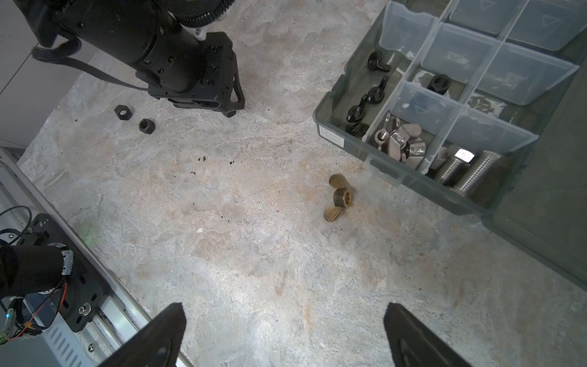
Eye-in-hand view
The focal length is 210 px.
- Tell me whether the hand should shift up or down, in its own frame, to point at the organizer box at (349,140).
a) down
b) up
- b) up
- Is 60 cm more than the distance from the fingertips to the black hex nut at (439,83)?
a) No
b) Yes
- b) Yes
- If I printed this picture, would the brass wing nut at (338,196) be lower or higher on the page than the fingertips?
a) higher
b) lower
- a) higher
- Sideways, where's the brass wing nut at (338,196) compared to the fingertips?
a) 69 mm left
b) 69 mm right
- b) 69 mm right
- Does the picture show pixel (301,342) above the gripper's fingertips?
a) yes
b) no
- b) no
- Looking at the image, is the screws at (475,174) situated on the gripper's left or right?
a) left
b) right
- b) right
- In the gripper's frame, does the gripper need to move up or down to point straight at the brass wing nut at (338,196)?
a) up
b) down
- b) down
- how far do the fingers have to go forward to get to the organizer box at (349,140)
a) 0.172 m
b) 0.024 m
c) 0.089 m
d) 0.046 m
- a) 0.172 m
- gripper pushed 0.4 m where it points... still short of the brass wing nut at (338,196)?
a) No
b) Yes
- a) No
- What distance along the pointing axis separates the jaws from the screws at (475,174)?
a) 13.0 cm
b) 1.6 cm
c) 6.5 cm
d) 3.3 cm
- a) 13.0 cm
